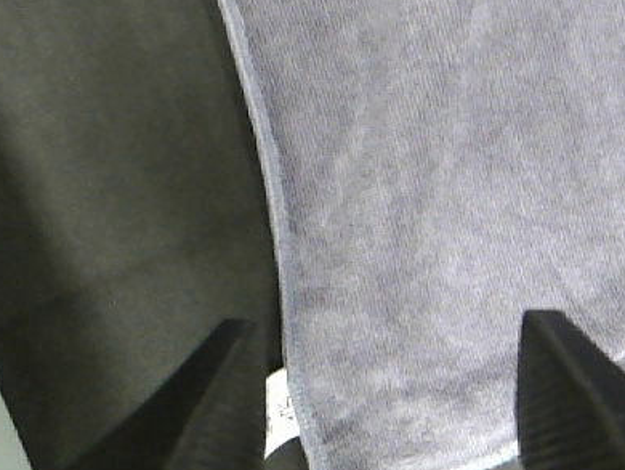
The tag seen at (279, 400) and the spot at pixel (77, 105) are 116 millimetres apart.
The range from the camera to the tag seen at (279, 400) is 274 millimetres.
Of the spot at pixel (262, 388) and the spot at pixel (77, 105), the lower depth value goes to the spot at pixel (262, 388).
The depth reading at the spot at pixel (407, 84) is 256 millimetres.
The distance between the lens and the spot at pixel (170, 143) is 258 millimetres.
